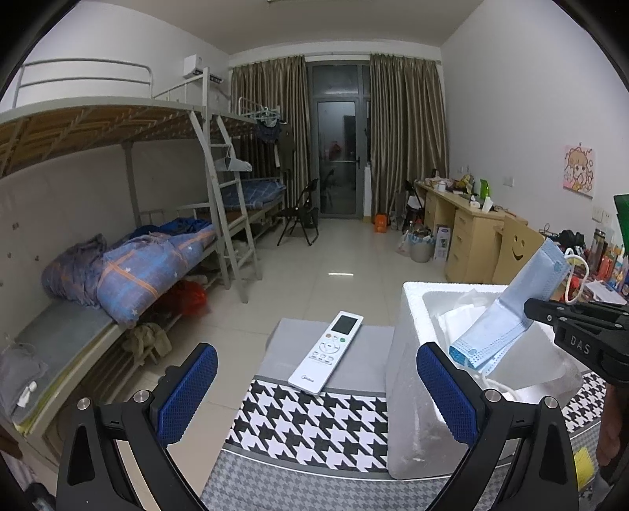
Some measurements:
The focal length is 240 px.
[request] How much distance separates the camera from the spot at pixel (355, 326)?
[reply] Roughly 1.4 feet
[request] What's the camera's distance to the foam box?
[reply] Roughly 0.6 feet
